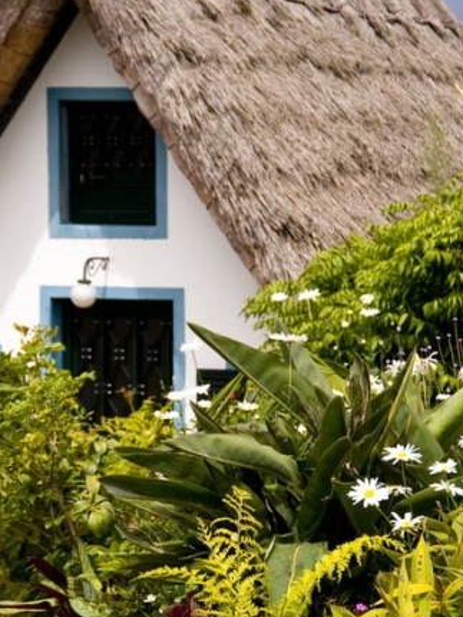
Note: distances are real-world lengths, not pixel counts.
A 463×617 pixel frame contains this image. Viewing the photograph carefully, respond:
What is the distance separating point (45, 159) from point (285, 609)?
875cm

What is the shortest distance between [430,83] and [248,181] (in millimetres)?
5275

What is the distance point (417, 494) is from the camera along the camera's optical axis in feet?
18.1

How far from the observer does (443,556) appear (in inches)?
194

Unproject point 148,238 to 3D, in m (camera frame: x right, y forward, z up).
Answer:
(-0.62, 13.07, 0.52)

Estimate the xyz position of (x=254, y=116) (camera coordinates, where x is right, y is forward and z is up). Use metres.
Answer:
(0.17, 12.72, 1.39)

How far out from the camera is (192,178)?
12300mm

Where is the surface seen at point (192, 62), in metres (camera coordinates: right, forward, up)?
(-0.28, 12.84, 1.80)

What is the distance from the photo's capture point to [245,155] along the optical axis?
40.0 ft

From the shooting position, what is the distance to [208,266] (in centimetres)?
1282

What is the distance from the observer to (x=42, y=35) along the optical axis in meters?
13.2

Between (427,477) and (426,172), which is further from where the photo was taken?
(426,172)

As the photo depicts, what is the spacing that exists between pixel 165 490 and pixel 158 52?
697cm

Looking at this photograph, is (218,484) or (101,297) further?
(101,297)

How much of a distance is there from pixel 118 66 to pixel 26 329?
556 cm

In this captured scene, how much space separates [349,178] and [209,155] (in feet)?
4.87

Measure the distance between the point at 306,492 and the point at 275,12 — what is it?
989cm

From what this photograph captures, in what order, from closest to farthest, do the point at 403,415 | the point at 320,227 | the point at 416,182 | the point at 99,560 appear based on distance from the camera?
the point at 403,415 → the point at 99,560 → the point at 320,227 → the point at 416,182

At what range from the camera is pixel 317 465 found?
5647mm

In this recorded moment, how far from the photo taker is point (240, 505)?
213 inches

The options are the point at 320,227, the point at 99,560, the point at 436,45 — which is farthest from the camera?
the point at 436,45

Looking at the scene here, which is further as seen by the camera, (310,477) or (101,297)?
(101,297)

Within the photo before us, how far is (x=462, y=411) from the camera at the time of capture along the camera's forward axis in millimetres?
5993
